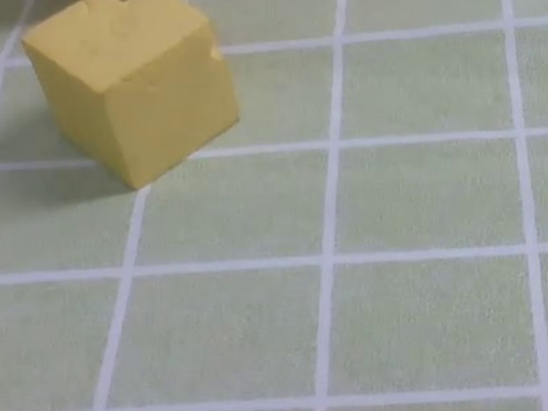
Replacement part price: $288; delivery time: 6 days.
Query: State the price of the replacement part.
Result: $288
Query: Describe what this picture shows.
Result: A yellow cube with a few nicks sits on a pale green surface marked with a white grid.
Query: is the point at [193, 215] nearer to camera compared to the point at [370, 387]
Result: No
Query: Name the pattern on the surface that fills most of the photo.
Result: White grid lines
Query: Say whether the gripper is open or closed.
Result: Can't tell; gripper not clearly visible
